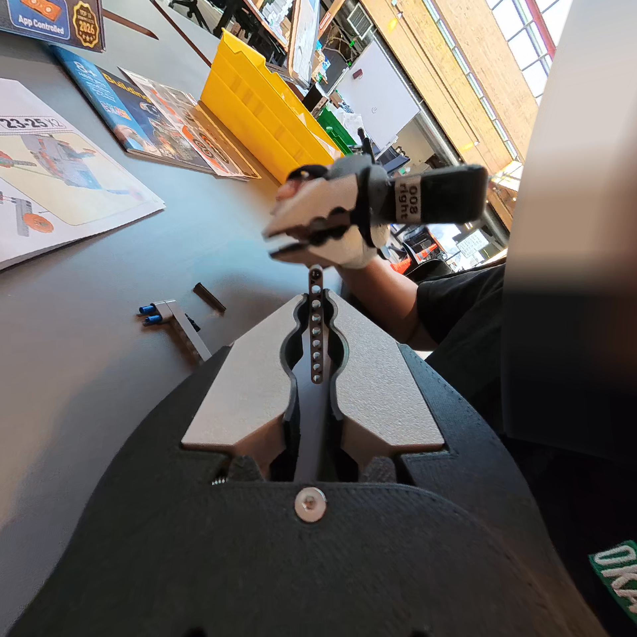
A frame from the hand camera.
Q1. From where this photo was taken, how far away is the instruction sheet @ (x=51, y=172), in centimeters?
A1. 18.5 cm

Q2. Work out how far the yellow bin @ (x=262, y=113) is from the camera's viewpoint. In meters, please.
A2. 0.453 m

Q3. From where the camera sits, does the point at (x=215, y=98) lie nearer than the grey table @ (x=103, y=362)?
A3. no

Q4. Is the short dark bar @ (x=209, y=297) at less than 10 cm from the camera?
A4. no

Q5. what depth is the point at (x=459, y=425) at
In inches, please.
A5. 2.7 in

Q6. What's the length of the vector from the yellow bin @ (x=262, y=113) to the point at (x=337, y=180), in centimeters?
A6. 37.1 cm

